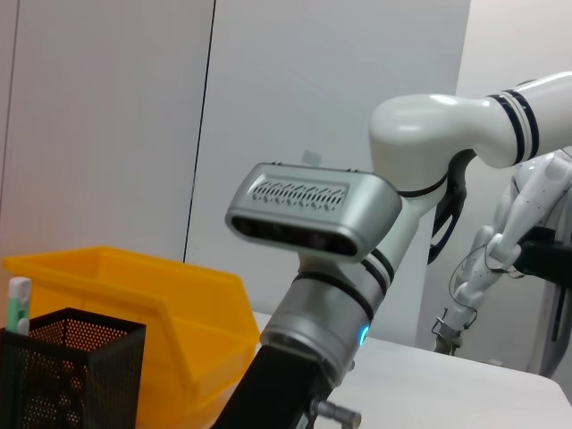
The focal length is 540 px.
<question>How long would a straight line from the surface at 116,412 to the surface at 114,345 be? No need to be exact.</question>
<answer>5 cm.</answer>
<question>The surface at 470,334 vs the surface at 291,13, which is nearer the lens?</question>
<answer>The surface at 291,13.</answer>
<question>Identify whichever of the surface at 114,345 and the surface at 481,23 lies farther from the camera.</question>
<answer>The surface at 481,23.</answer>
<question>Which one's nearer, the surface at 450,263 or the surface at 30,399?</question>
<answer>The surface at 30,399.</answer>
<question>I want to know how far the surface at 116,412 is from the camera. No need to be exact.</question>
<answer>39 cm.</answer>
<question>How far is it from the surface at 470,334 over to the surface at 481,23? No need to be exact.</question>
<answer>134 cm.</answer>
